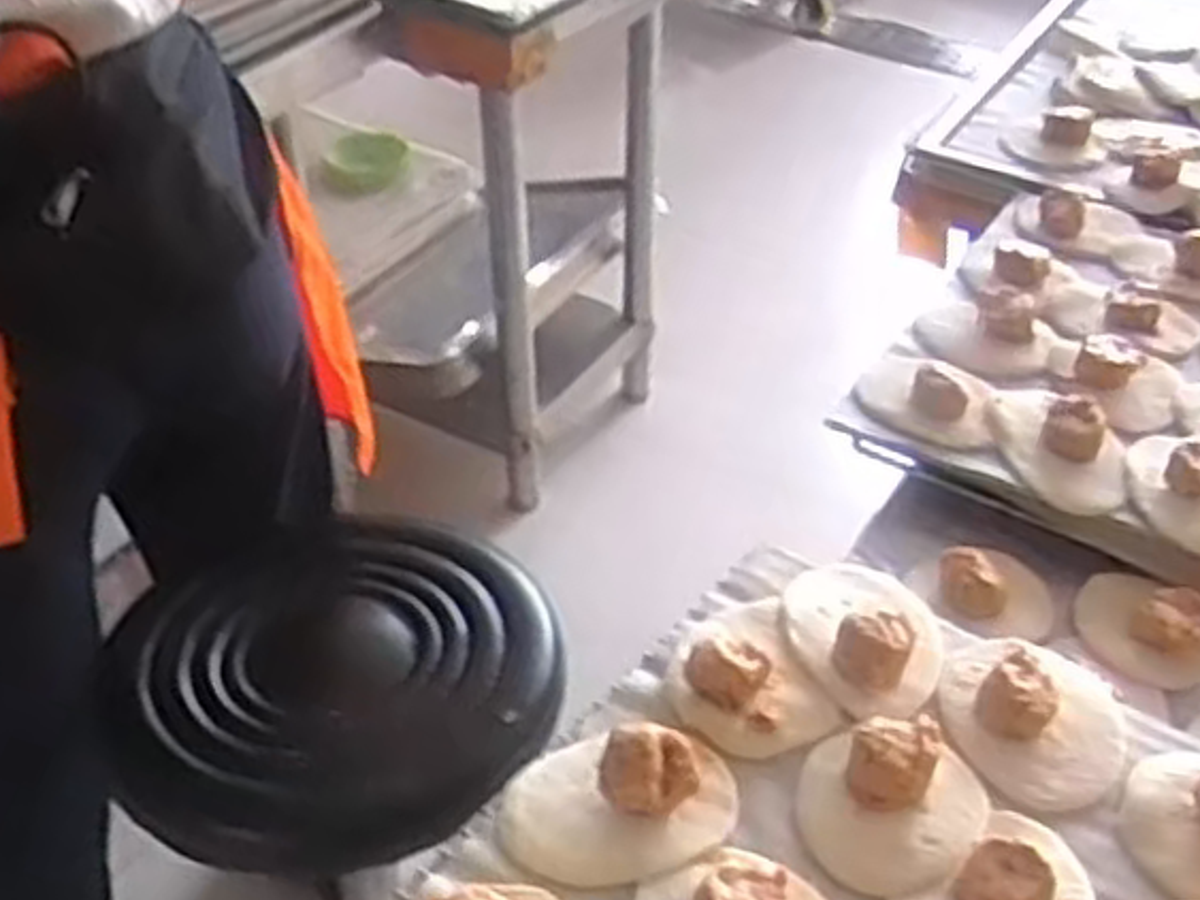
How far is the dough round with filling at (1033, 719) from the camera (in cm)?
69.2
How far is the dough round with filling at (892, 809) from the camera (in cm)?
64.5
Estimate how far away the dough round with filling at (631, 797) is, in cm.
63.9
